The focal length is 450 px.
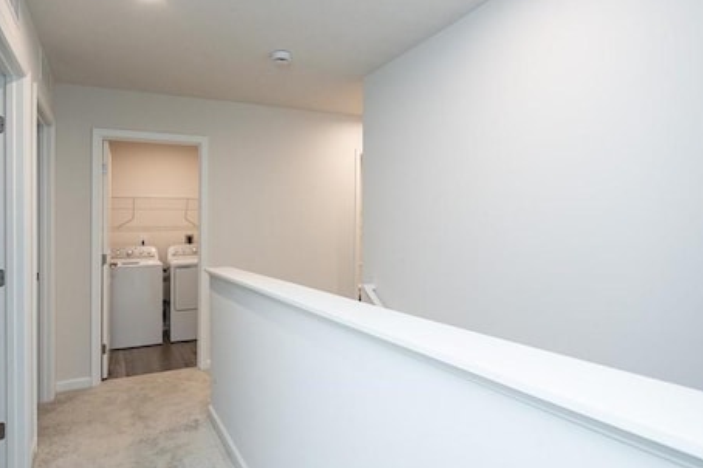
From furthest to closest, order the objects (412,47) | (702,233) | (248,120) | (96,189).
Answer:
(248,120) → (96,189) → (412,47) → (702,233)

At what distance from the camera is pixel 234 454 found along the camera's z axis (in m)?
2.22

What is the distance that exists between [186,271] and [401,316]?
3.97m

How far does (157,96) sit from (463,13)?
251 cm

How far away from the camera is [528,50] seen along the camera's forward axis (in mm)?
2160

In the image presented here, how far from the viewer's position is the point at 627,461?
63 cm

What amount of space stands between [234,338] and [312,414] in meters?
0.92

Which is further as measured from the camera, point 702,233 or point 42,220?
point 42,220

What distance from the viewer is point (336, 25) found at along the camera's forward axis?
2.54 meters

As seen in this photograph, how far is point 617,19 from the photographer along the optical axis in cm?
182

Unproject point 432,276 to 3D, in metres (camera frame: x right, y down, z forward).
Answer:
(0.46, 0.26, 2.69)

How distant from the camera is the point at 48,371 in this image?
2.97m

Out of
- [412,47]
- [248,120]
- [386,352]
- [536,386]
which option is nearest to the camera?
[536,386]

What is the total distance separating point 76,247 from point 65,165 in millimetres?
646

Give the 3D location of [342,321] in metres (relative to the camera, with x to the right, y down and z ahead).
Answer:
(-0.03, 0.24, 1.22)

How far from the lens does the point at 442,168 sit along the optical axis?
265cm

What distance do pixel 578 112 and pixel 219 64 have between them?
87.4 inches

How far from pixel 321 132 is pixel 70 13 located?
2.45 metres

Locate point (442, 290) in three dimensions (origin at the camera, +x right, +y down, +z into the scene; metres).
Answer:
(0.50, 0.33, 2.61)

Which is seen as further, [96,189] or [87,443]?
[96,189]

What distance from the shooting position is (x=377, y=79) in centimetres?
326

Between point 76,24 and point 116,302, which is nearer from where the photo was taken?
point 76,24

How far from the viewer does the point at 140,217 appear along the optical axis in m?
5.24
